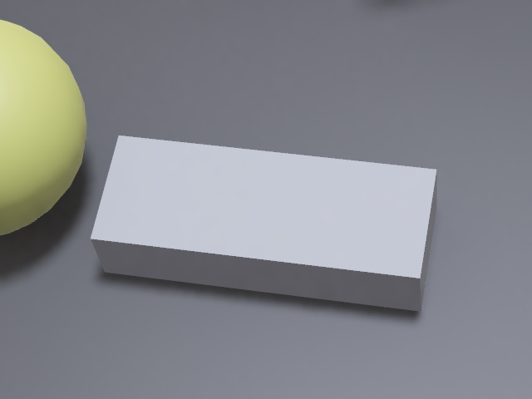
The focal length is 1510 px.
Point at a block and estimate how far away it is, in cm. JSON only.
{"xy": [268, 222], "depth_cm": 48.9}
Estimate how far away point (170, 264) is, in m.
0.499
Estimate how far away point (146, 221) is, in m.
0.494
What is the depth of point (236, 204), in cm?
49.3
